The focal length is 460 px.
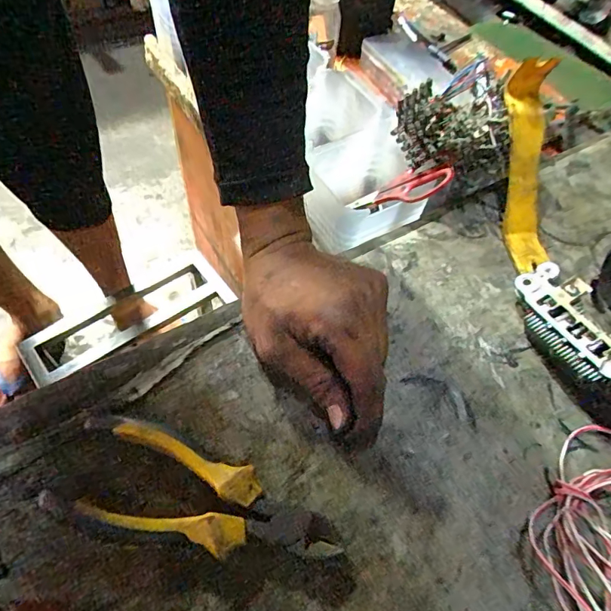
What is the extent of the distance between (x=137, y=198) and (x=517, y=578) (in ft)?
3.676

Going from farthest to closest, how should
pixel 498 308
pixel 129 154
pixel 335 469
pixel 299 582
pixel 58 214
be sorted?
pixel 129 154 > pixel 58 214 > pixel 498 308 > pixel 335 469 > pixel 299 582

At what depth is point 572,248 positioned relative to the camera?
0.392 m

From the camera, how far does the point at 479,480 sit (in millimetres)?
281

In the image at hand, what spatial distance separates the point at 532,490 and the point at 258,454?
6.56 inches

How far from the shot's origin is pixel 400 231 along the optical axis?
394mm

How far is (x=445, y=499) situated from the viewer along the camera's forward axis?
0.273 m

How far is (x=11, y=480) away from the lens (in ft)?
0.847

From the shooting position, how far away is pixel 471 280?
1.212ft

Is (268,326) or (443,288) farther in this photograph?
(443,288)

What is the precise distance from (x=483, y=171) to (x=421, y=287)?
0.411ft

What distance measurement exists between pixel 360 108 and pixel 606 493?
1.246ft

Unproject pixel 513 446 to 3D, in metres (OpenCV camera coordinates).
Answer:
(0.131, 0.089, 0.292)

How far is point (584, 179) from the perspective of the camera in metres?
0.434

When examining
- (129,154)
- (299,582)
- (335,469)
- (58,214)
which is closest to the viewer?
(299,582)

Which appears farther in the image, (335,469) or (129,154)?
(129,154)

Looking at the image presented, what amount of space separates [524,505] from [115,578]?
230 mm

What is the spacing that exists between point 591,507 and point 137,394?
10.79 inches

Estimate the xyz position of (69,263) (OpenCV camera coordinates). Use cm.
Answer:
(-52.0, -9.2, 102.3)

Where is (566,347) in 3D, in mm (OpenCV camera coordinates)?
(175, 28, 310)

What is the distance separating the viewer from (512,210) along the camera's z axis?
0.398 m

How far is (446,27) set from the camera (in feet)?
2.393

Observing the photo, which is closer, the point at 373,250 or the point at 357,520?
the point at 357,520
